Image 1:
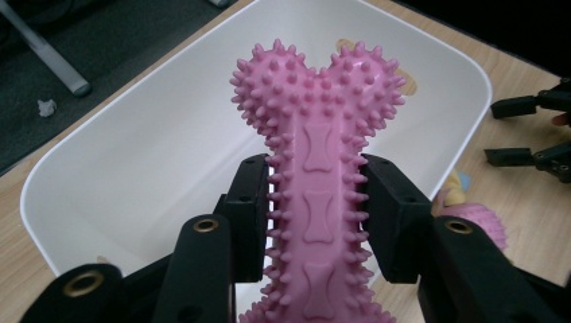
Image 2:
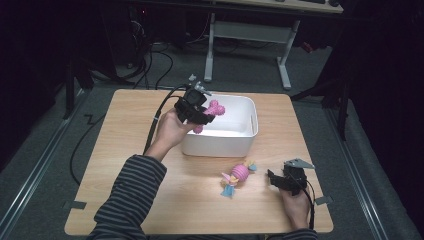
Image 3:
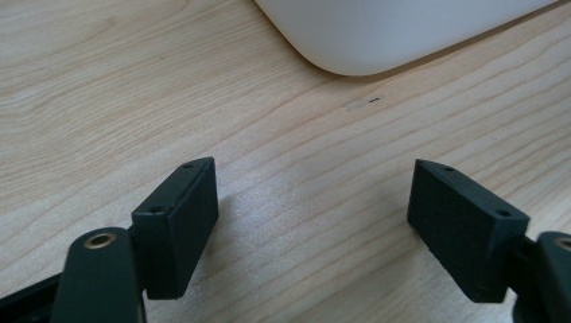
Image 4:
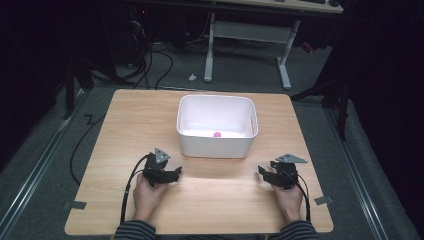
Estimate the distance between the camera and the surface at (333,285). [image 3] 96 millimetres
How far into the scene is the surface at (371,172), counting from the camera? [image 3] 116 millimetres
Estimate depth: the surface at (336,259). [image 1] 73 millimetres
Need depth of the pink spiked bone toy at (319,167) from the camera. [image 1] 80 millimetres
